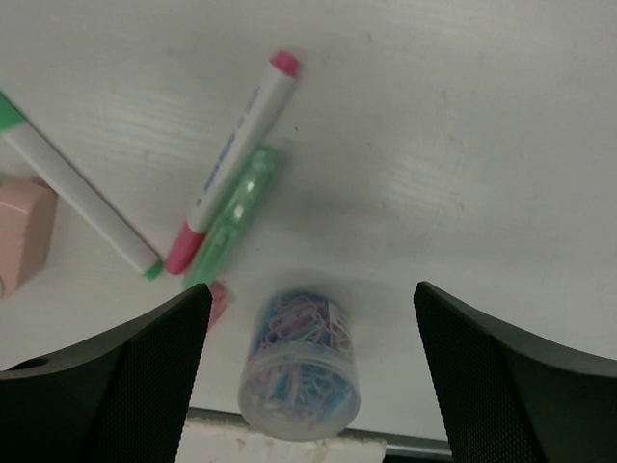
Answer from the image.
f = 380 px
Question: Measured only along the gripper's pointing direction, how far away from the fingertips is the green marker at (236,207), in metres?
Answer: 0.040 m.

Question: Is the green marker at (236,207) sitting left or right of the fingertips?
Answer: Left.

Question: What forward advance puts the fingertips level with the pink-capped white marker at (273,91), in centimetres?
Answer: 6.8 cm.

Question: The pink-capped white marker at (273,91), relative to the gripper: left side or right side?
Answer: Left.

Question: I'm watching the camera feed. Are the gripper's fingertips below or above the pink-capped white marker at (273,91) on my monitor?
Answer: Below.

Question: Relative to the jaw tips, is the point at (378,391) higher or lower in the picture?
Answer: Lower.

